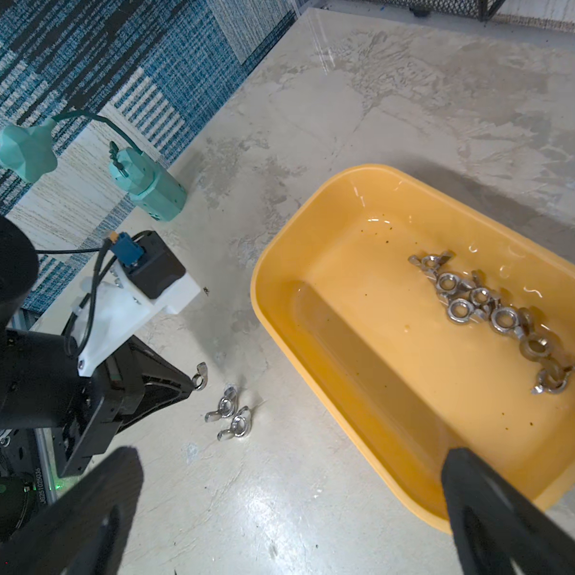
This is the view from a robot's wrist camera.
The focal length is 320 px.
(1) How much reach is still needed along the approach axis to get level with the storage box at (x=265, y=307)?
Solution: about 189 millimeters
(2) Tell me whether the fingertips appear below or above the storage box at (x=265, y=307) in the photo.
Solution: below
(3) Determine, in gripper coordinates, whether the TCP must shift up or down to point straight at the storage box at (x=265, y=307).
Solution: down
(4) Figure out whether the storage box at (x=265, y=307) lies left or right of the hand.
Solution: left
